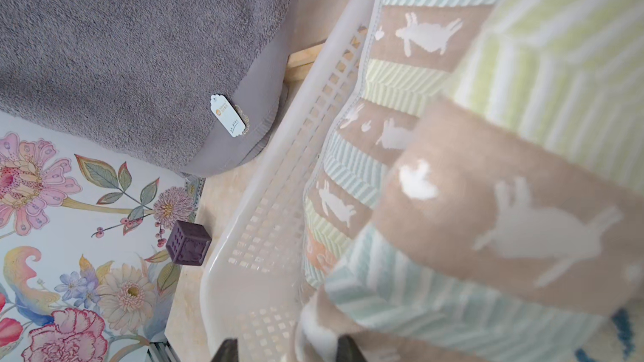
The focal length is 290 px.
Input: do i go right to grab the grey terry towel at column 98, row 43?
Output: no
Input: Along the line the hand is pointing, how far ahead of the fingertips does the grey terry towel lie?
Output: 34.1 cm
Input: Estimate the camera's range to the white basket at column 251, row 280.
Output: 31.3 cm
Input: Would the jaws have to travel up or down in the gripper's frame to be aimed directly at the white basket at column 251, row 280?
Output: down
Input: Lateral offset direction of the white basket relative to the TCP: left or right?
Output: left
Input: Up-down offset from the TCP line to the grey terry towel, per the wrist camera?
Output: 8.9 cm up
